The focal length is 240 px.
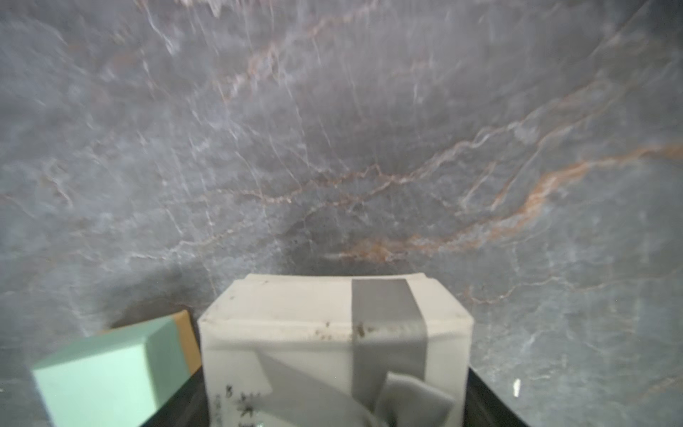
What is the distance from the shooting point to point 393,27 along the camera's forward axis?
0.101 m

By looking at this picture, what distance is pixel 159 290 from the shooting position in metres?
0.120

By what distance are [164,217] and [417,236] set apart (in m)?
0.121

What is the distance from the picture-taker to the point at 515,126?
10.4 centimetres

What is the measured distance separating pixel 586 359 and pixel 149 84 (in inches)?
9.36

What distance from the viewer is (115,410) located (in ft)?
0.310

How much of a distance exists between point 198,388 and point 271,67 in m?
0.113

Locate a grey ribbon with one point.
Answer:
(388,313)

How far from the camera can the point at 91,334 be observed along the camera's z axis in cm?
12.4

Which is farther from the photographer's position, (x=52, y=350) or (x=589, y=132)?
(x=52, y=350)

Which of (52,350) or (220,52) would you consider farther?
(52,350)

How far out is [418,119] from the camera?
0.345 feet

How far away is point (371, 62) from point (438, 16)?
32 millimetres

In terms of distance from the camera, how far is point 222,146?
0.362 feet

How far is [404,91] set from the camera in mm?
104

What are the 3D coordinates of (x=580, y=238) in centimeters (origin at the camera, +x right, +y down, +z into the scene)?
(11.1, 1.1, 10.8)

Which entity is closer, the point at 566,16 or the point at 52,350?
the point at 566,16

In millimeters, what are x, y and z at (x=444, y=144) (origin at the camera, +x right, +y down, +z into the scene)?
(49, -28, 106)
